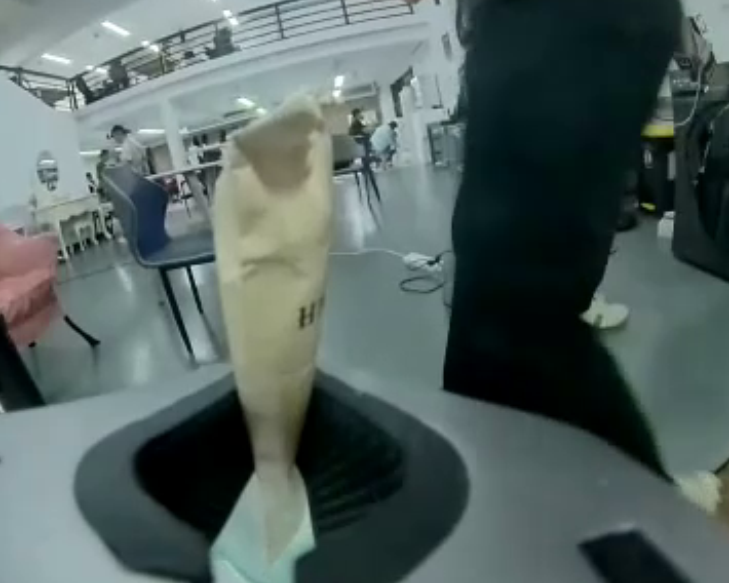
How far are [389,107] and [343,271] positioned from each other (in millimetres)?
5928

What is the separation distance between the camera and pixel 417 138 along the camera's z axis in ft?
17.526

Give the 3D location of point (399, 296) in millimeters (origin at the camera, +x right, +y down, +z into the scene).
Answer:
(155, 24, 1435)

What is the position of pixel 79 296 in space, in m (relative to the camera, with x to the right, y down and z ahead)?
(-2.064, 0.167, 1.707)

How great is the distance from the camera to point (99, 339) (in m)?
1.231

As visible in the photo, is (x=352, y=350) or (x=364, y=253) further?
(x=364, y=253)

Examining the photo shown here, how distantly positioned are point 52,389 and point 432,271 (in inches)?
71.39

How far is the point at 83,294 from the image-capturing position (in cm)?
175.4

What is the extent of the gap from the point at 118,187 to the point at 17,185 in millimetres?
3378

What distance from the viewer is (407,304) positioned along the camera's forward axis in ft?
4.498

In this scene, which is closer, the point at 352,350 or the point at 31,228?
the point at 352,350

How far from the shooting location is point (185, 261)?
98.7cm

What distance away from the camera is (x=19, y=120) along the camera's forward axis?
1851 millimetres

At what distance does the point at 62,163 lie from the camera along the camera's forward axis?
2.778 m

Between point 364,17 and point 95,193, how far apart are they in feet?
18.146

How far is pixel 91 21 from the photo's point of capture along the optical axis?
311.9cm

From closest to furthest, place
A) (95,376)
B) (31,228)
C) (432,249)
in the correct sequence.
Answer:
(95,376) → (432,249) → (31,228)

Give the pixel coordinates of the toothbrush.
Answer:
[255, 563]
